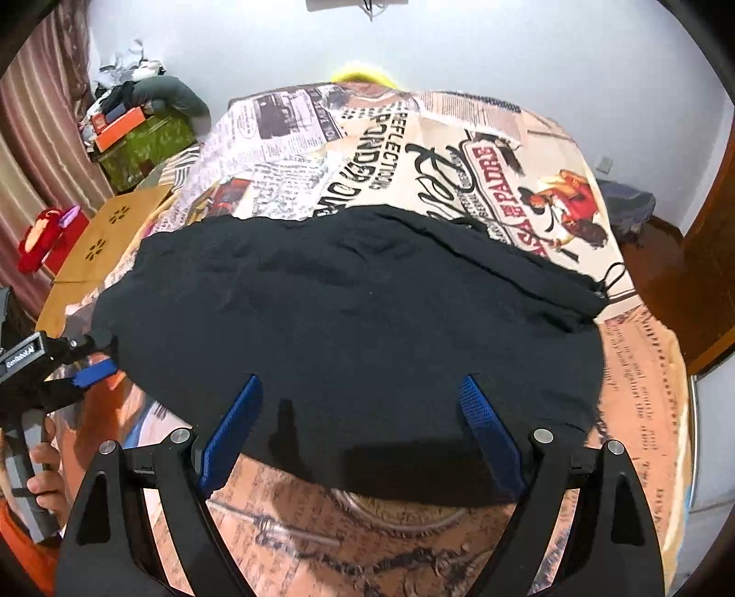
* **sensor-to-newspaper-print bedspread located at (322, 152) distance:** 16.1in
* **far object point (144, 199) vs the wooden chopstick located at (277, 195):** Can't see any wooden chopstick
